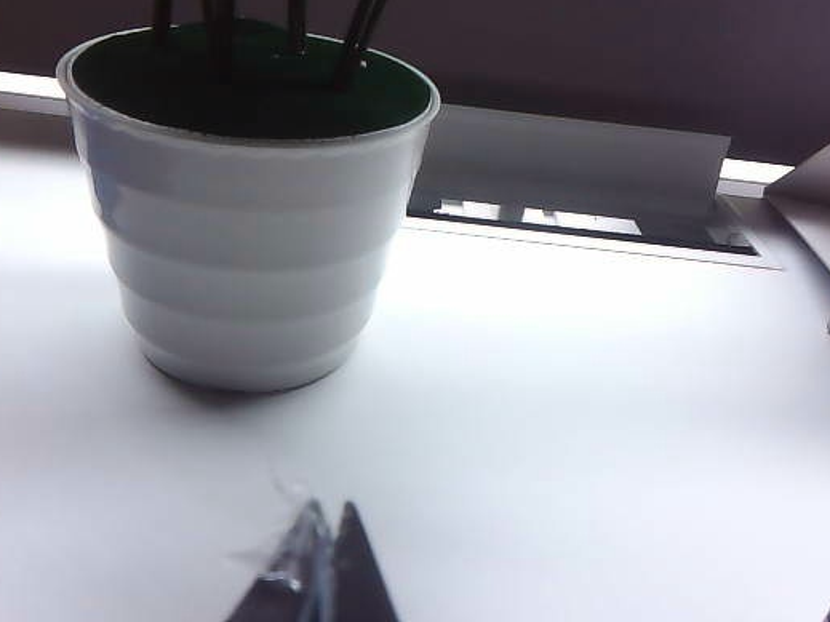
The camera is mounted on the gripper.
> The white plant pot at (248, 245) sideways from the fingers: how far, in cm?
5.2cm to the left.
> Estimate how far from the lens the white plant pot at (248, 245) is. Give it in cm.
28.6cm.
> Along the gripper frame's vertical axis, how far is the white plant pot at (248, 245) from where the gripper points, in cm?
6.1cm down.
